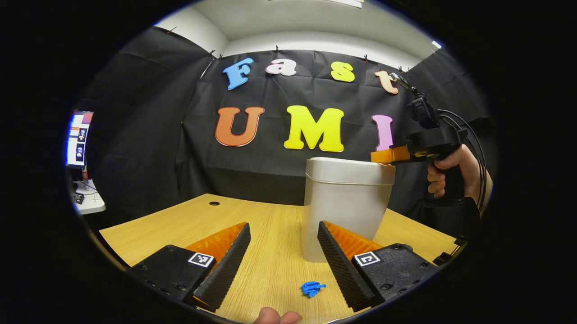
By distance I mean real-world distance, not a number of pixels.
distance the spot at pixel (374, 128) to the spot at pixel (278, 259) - 35.0 in
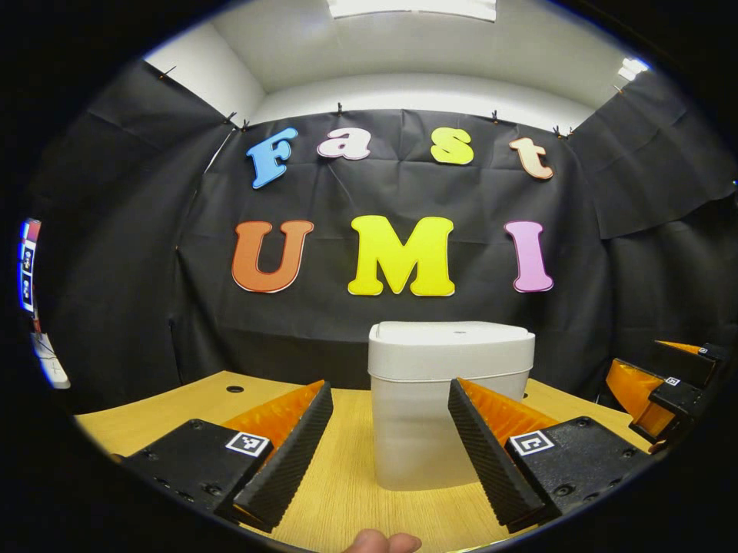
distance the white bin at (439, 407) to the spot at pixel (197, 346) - 34.0 in
